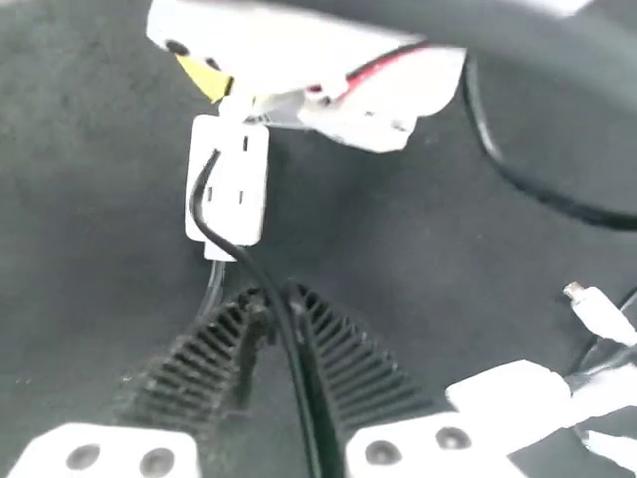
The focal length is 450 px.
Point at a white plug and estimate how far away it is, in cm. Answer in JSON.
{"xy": [591, 306], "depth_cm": 22.2}
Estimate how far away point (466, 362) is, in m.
0.225
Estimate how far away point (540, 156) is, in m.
0.231
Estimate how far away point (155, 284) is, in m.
0.194
